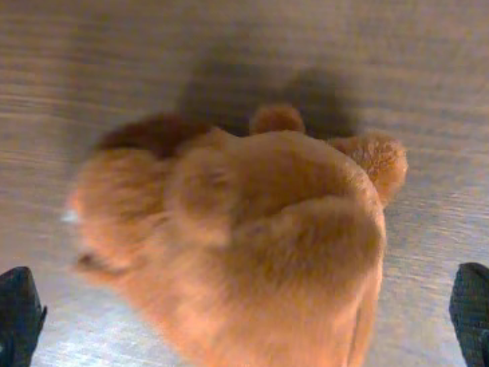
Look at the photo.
end effector advance needed to reach the brown plush located at (232,228): 0.033 m
left/right shift for the brown plush located at (232,228): left 0.005 m
